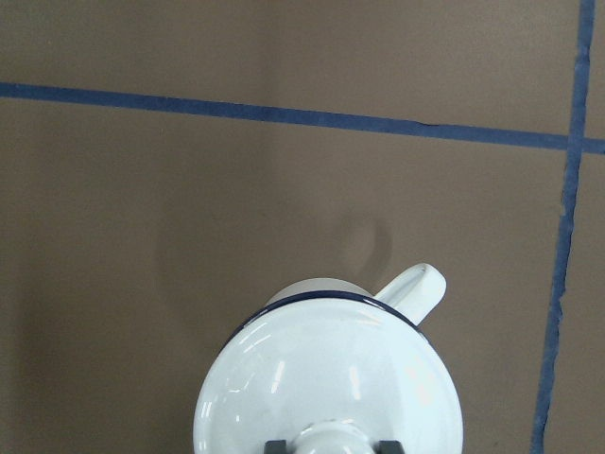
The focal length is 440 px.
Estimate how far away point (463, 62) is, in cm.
28.6
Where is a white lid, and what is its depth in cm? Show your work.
Position in the image: (332, 378)
Edge pixels: (207, 376), (449, 376)
Size in pixels = 449 - 207 = 242 px
Physical size ≈ 9.3 cm
Depth = focal length · physical size / size in pixels = 440 · 9.3 / 242 = 16.9 cm
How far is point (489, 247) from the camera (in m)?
0.289
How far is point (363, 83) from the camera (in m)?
0.289
